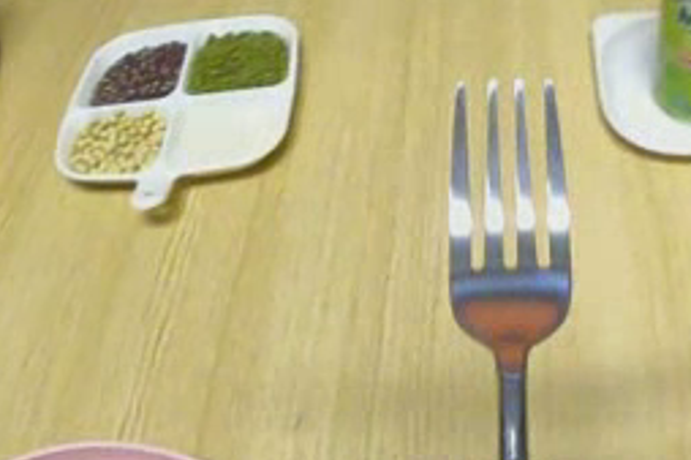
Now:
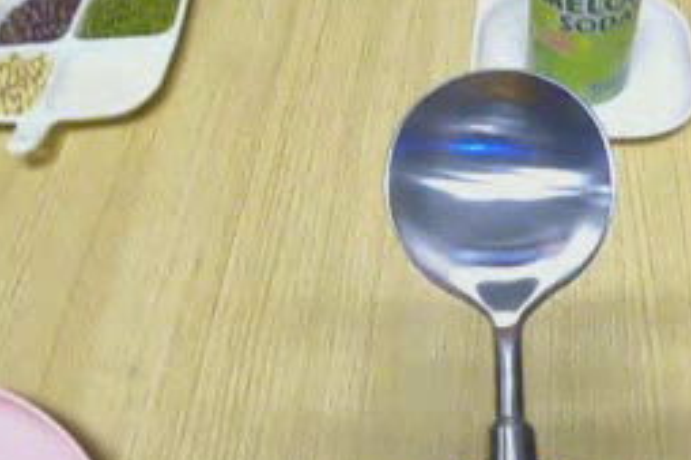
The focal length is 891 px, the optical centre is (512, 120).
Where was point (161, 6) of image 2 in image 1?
[270, 58]
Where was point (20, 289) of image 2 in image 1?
[164, 346]
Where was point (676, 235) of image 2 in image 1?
out of view
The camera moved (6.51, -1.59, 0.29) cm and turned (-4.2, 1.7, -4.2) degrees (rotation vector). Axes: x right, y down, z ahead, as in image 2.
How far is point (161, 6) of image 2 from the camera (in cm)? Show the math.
Match in image 1: (270, 58)
Lens distortion: too large to triangulate
Estimated depth ~ 57.5 cm
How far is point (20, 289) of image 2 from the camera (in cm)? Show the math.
Match in image 1: (164, 346)
Lens distortion: too large to triangulate
Estimated depth ~ 41.9 cm
